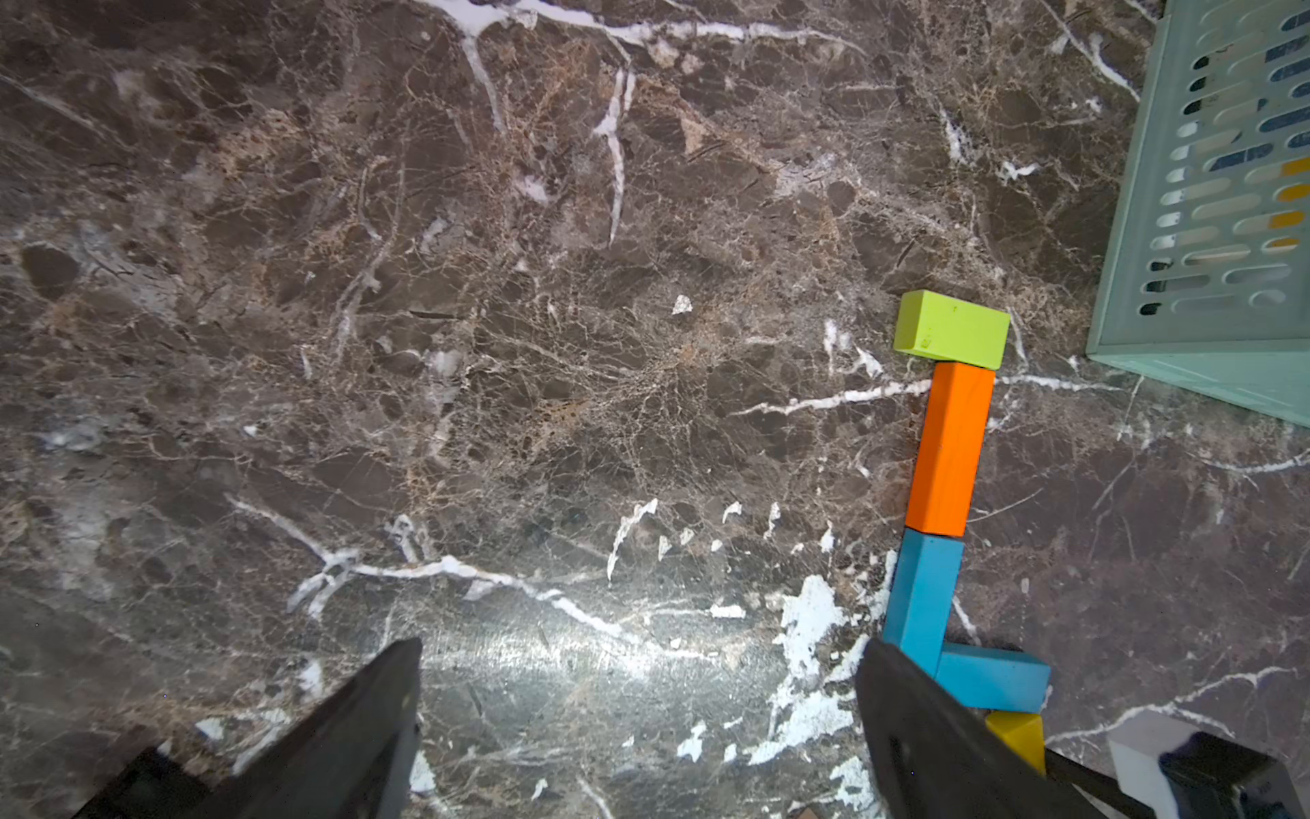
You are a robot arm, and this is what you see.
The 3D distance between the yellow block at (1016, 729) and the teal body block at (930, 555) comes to 5.3 in.
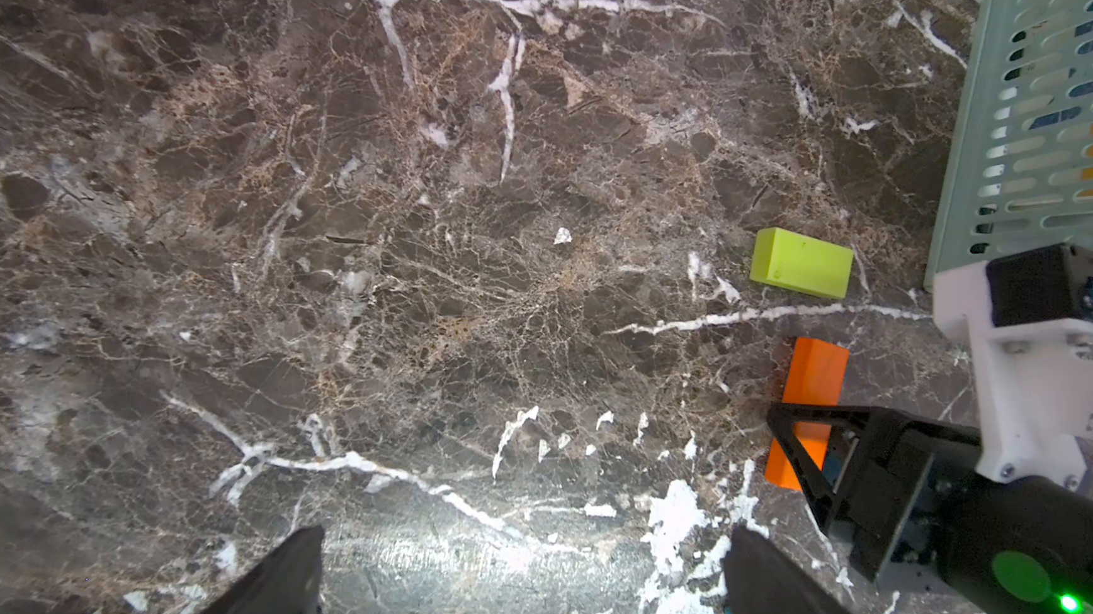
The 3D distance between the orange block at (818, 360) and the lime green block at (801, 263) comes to 2.3 in.
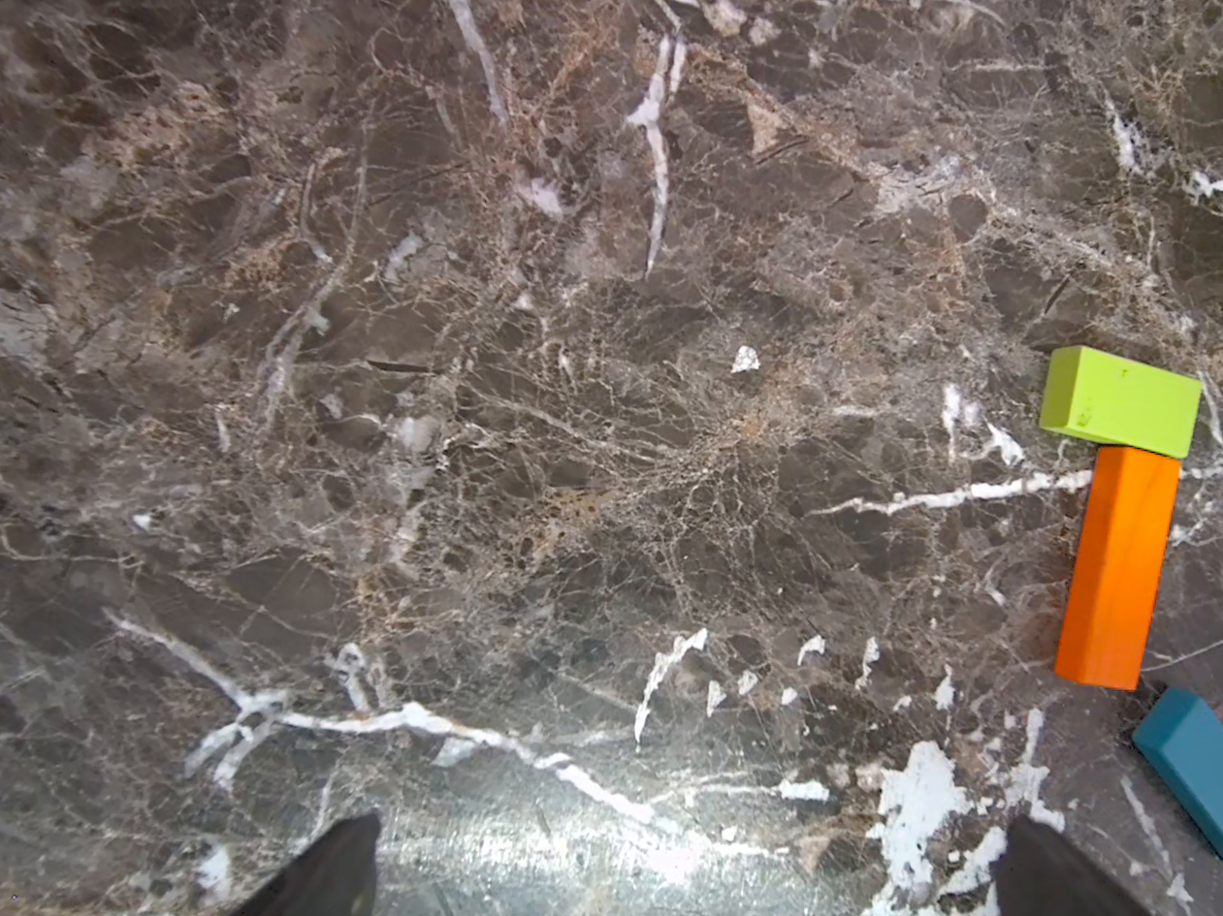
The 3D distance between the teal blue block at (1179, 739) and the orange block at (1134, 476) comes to 4.2 in.
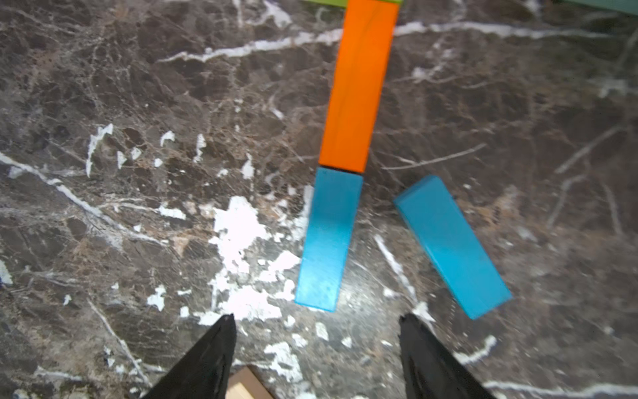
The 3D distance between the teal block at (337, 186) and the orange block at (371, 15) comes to 3.6 in.
